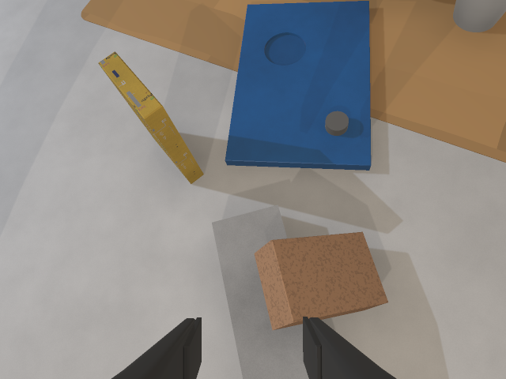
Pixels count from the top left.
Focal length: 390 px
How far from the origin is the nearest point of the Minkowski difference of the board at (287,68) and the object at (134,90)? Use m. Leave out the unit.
0.02

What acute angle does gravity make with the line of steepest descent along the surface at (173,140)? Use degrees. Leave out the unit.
0

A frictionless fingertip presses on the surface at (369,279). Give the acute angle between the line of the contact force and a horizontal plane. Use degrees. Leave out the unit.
57

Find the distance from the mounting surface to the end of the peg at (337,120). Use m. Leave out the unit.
0.01

